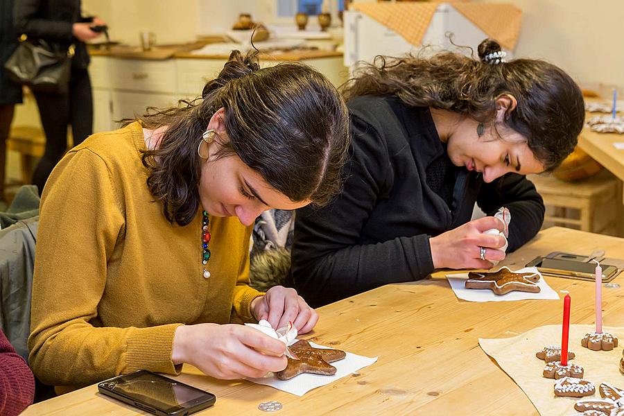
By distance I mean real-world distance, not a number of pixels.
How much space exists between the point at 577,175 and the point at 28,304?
2448mm

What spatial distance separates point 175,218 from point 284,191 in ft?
0.79

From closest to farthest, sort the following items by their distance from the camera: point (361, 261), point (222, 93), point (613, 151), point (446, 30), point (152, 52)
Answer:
point (222, 93) < point (361, 261) < point (613, 151) < point (446, 30) < point (152, 52)

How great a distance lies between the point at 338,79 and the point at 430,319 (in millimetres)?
3541

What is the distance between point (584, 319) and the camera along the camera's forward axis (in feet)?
4.57

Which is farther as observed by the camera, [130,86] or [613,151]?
[130,86]

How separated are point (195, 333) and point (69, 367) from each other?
212 millimetres

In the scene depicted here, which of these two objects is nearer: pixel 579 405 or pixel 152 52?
pixel 579 405

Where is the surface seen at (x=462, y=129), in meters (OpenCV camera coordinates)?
(0.35, -0.18, 1.79)

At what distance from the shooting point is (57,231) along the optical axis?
1221 millimetres

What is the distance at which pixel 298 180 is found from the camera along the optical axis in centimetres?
121

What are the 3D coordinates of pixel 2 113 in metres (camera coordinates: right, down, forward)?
(-1.61, -0.49, 4.00)

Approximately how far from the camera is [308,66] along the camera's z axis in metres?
1.28

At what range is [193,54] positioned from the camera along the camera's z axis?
4.89 m

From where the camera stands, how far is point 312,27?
17.7 feet

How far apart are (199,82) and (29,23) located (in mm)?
1457

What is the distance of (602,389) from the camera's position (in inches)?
42.2

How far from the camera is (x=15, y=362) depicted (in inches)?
45.9

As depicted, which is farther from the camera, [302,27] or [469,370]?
[302,27]

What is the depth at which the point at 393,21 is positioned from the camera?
415 centimetres

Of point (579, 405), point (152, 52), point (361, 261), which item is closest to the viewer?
point (579, 405)

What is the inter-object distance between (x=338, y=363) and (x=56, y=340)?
0.44 meters

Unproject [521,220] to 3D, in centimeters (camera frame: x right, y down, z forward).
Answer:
(53, 3, 195)
